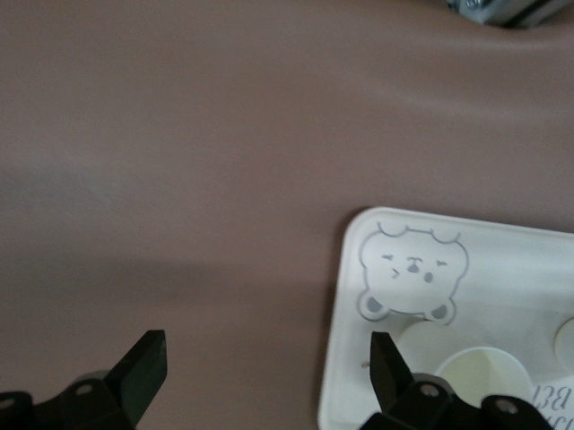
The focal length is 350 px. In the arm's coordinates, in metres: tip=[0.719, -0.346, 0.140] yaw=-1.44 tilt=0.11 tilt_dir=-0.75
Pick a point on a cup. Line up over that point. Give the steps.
Cup: pixel (441, 358)
Spot straight below the gripper: (264, 287)
Offset right in the picture ≈ 0.130 m
Offset up in the picture ≈ -0.046 m
Picture right, in the arm's axes = (cos(yaw), sin(yaw)) = (cos(-1.44), sin(-1.44)) = (0.130, -0.991)
Picture up, in the arm's axes = (-sin(yaw), cos(yaw)) = (0.991, 0.130)
Move = offset right × picture right + offset up × picture up = 0.130 × (0.130, -0.991) + (-0.046) × (0.991, 0.130) = (-0.029, -0.135) m
New position = tip + move = (0.719, -0.346) + (-0.029, -0.135) = (0.690, -0.481) m
Length of the move = √((-0.029)² + (-0.135)²) = 0.138 m
Lined up already (within 0.02 m)? 0.138 ≥ 0.02, so no
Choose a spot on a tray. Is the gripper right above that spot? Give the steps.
Tray: pixel (489, 279)
Spot straight below the gripper: (264, 287)
Offset right in the picture ≈ 0.209 m
Offset up in the picture ≈ -0.001 m
Picture right, in the arm's axes = (cos(yaw), sin(yaw)) = (cos(-1.44), sin(-1.44)) = (0.130, -0.991)
Picture up, in the arm's axes = (-sin(yaw), cos(yaw)) = (0.991, 0.130)
Move = offset right × picture right + offset up × picture up = 0.209 × (0.130, -0.991) + (-0.001) × (0.991, 0.130) = (0.026, -0.207) m
New position = tip + move = (0.719, -0.346) + (0.026, -0.207) = (0.745, -0.553) m
Length of the move = √(0.026² + (-0.207)²) = 0.209 m
Lined up (within 0.02 m)? 0.209 ≥ 0.02, so no
